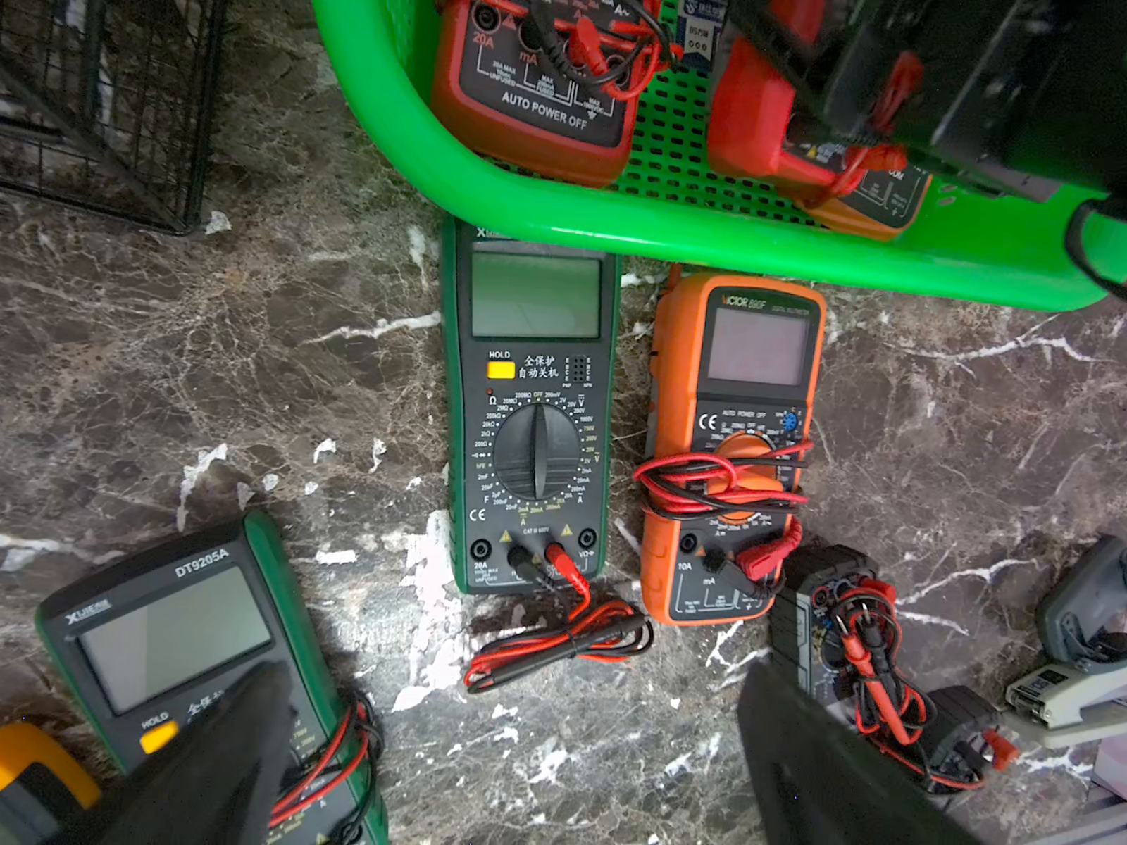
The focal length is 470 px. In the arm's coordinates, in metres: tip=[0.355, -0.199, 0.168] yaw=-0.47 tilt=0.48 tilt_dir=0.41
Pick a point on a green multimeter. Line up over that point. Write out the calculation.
Green multimeter: pixel (165, 626)
Spot straight below the gripper: (418, 496)
Gap right in the image ~ -0.106 m
Gap up in the image ~ -0.037 m
Image right, in the arm's axes = (cos(yaw), sin(yaw)) = (cos(-0.47), sin(-0.47)) = (0.892, -0.453)
Image up, in the arm's axes = (-sin(yaw), cos(yaw)) = (0.453, 0.892)
Move = gap right * image right + gap up * image up = -0.106 * (0.892, -0.453) + (-0.037) * (0.453, 0.892) = (-0.111, 0.015) m
Goal = tip + move = (0.355, -0.199) + (-0.111, 0.015) = (0.244, -0.184) m
Length of the move = sqrt((-0.111)**2 + 0.015**2) = 0.112 m
Lined up already (within 0.02 m)? 0.112 >= 0.02, so no
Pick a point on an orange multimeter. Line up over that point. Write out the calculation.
Orange multimeter: pixel (738, 332)
Spot straight below the gripper: (418, 496)
Gap right in the image ~ 0.150 m
Gap up in the image ~ 0.076 m
Image right, in the arm's axes = (cos(yaw), sin(yaw)) = (cos(-0.47), sin(-0.47)) = (0.892, -0.453)
Image up, in the arm's axes = (-sin(yaw), cos(yaw)) = (0.453, 0.892)
Move = gap right * image right + gap up * image up = 0.150 * (0.892, -0.453) + 0.076 * (0.453, 0.892) = (0.168, 0.000) m
Goal = tip + move = (0.355, -0.199) + (0.168, 0.000) = (0.523, -0.199) m
Length of the move = sqrt(0.168**2 + 0.000**2) = 0.168 m
Lined up already (within 0.02 m)? 0.168 >= 0.02, so no
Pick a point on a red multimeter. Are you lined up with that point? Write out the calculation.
Red multimeter: pixel (518, 101)
Spot straight below the gripper: (418, 496)
Gap right in the image ~ 0.036 m
Gap up in the image ~ 0.159 m
Image right, in the arm's axes = (cos(yaw), sin(yaw)) = (cos(-0.47), sin(-0.47)) = (0.892, -0.453)
Image up, in the arm's axes = (-sin(yaw), cos(yaw)) = (0.453, 0.892)
Move = gap right * image right + gap up * image up = 0.036 * (0.892, -0.453) + 0.159 * (0.453, 0.892) = (0.104, 0.126) m
Goal = tip + move = (0.355, -0.199) + (0.104, 0.126) = (0.459, -0.073) m
Length of the move = sqrt(0.104**2 + 0.126**2) = 0.163 m
Lined up (within 0.02 m)? 0.163 >= 0.02, so no
